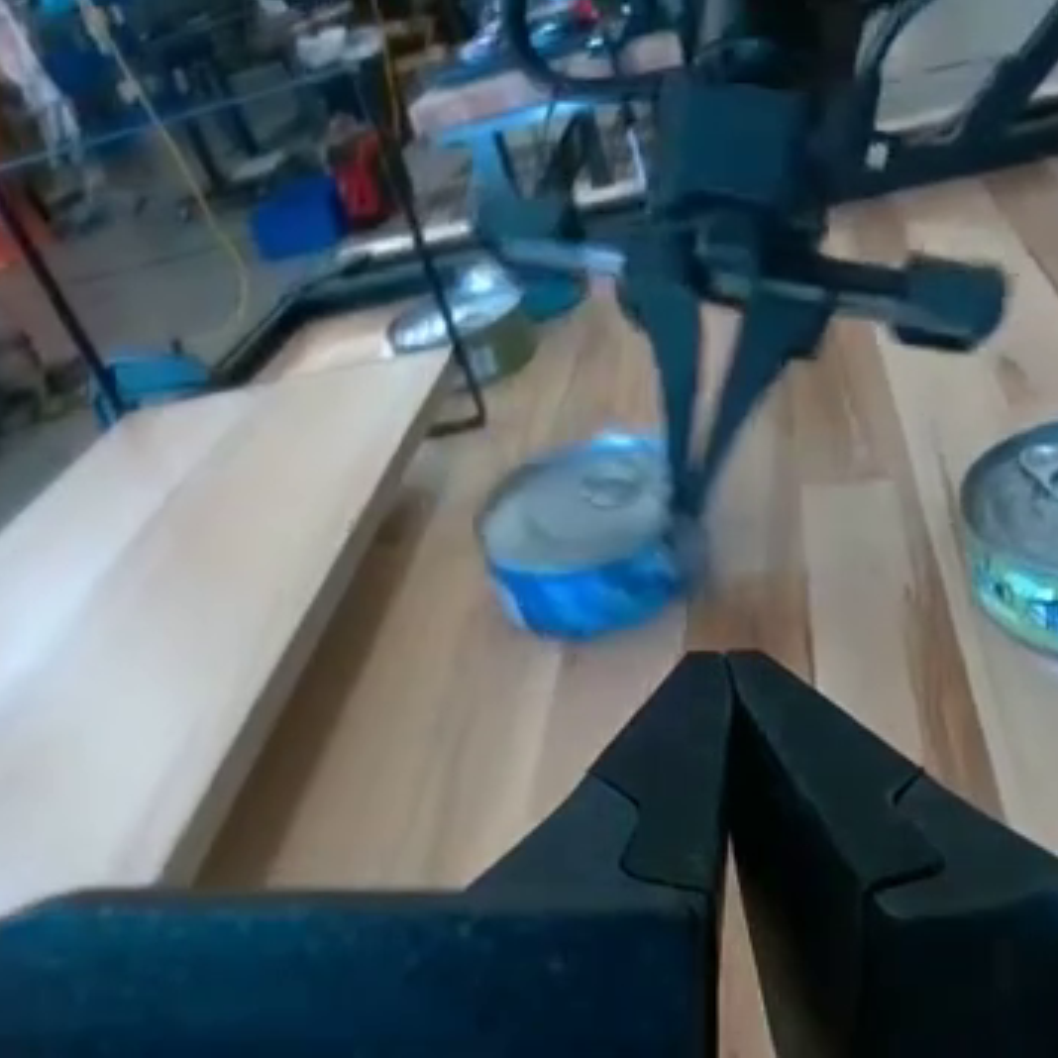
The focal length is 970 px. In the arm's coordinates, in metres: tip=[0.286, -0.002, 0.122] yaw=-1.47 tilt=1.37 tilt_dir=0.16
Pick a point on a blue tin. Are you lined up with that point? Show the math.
Blue tin: at (583, 551)
Where the gripper would land if lowered vertically: below the image
Error right in the image ≈ -0.060 m
Error up in the image ≈ 0.198 m
Image right, in the arm's axes = (cos(yaw), sin(yaw)) = (cos(-1.47), sin(-1.47)) = (0.101, -0.995)
Image up, in the arm's axes = (-sin(yaw), cos(yaw)) = (0.995, 0.101)
Move = error right × image right + error up × image up = -0.060 × (0.101, -0.995) + 0.198 × (0.995, 0.101) = (0.191, 0.080) m
Goal = tip + move = (0.286, -0.002) + (0.191, 0.080) = (0.477, 0.078) m
Distance to move = √(0.191² + 0.080²) = 0.207 m
Lined up (within 0.02 m)? 0.207 ≥ 0.02, so no
